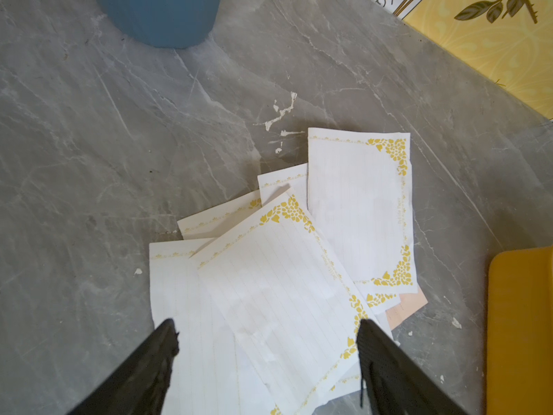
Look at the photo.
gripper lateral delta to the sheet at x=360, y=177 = Right by 0.093 m.
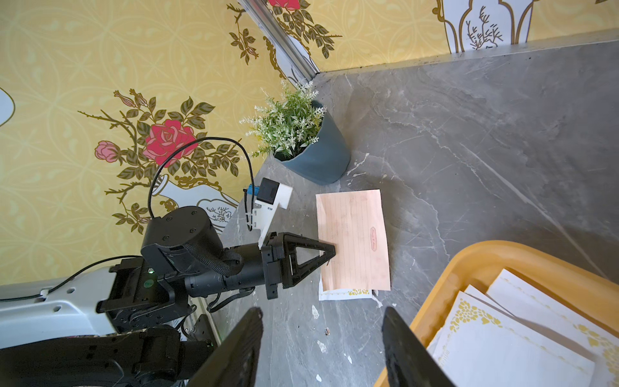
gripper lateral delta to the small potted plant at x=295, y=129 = Left by 0.038 m.
